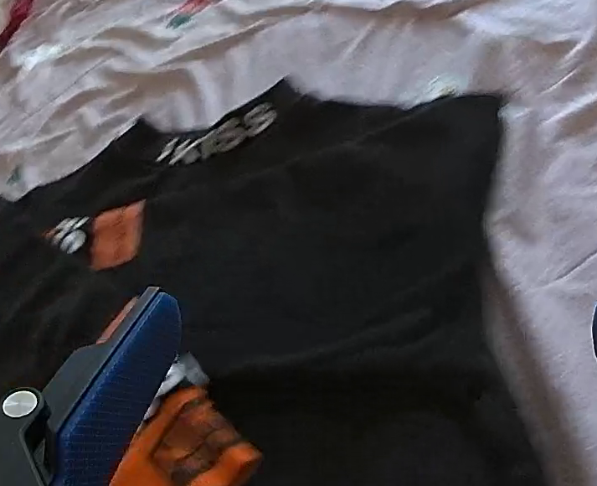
depth reading for pixel column 415, row 211: 24.3 centimetres.
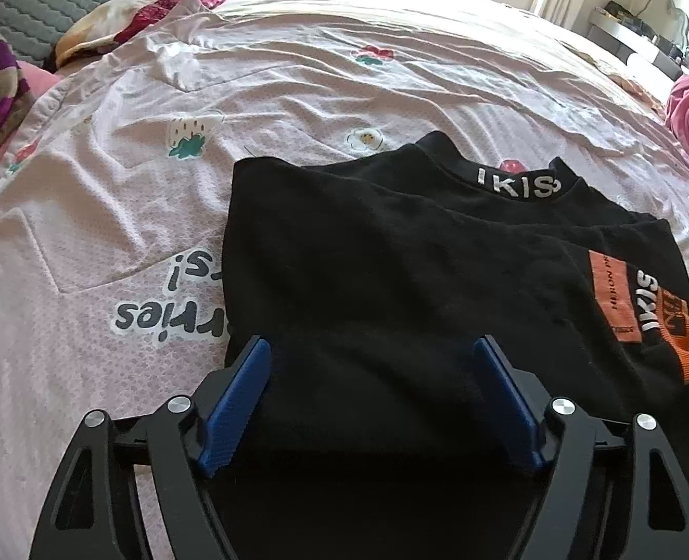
depth reading for pixel column 593, row 41: 159.8 centimetres.
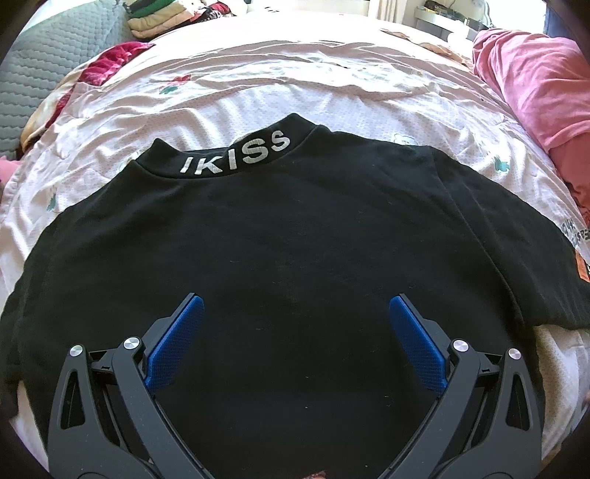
depth reading for pixel column 336, row 320: 11.2 centimetres.
